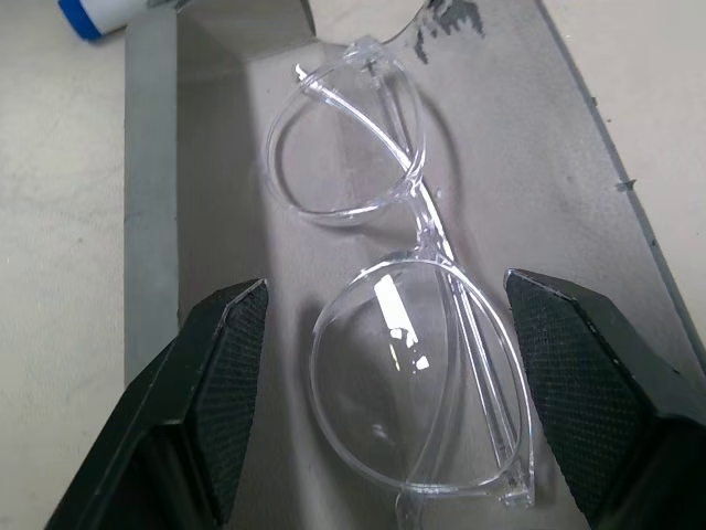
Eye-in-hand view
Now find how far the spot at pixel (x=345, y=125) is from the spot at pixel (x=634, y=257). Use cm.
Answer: About 9.2 cm.
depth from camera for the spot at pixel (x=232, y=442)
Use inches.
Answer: About 2.8 in.
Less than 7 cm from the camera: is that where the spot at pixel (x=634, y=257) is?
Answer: No.
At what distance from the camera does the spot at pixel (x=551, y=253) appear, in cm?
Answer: About 11.9 cm.
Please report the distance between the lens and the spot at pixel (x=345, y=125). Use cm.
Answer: About 14.1 cm.
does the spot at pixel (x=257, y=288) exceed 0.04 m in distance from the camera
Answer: Yes.
